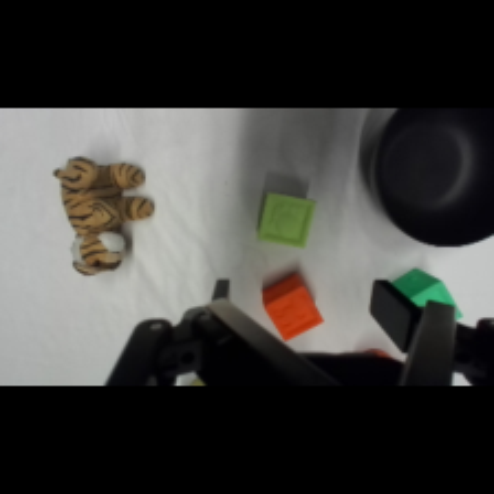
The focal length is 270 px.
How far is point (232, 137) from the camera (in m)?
0.33
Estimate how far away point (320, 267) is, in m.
0.37
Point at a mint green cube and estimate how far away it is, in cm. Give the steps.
Pixel: (285, 219)
Opposite edges: (282, 244), (291, 196)
Size in pixels = sqrt((291 - 282)**2 + (244 - 196)**2) = 49 px
True size ~ 5.5 cm
Distance = focal length * true size / size in pixels = 270 * 5.5 / 49 = 30.3 cm
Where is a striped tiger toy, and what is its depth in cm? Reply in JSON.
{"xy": [95, 208], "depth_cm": 28.3}
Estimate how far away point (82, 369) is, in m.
0.40
